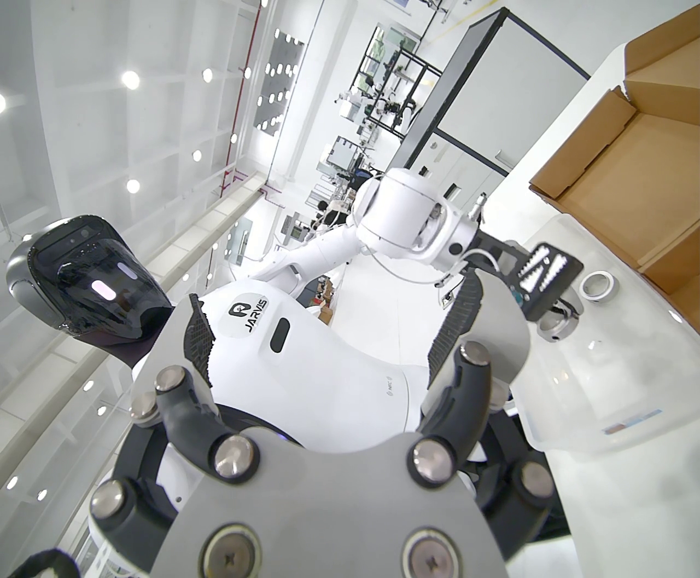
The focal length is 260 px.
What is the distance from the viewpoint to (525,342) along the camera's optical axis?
0.249ft

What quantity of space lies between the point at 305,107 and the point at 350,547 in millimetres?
6125

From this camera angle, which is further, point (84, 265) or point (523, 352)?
point (84, 265)

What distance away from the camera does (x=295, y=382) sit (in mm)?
394

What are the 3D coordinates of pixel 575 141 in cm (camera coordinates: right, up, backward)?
(46.2, 26.9, -46.3)

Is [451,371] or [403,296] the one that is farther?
[403,296]

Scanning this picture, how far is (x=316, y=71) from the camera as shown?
4665 millimetres

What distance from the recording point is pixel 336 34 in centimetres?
426.3

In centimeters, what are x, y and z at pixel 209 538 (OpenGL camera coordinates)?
(-2.3, -4.6, -4.5)

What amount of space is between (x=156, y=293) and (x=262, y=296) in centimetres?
20.3

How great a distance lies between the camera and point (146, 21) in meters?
3.06

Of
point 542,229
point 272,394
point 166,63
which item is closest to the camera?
point 272,394

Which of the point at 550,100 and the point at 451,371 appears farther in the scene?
the point at 550,100

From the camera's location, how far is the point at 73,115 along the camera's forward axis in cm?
284.6

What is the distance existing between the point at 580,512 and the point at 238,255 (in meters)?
6.43

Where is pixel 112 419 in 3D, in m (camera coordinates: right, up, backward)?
(-3.700, -2.297, -4.202)

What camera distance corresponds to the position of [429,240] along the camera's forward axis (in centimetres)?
31.9

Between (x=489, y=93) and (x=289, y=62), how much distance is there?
18.500ft

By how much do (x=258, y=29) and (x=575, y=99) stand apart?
6073mm

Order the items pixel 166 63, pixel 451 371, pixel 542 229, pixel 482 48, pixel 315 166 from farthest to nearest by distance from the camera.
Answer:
pixel 315 166
pixel 166 63
pixel 482 48
pixel 542 229
pixel 451 371

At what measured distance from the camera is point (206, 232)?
5097mm

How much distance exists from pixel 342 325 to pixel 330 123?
3926 millimetres

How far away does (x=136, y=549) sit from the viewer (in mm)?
47
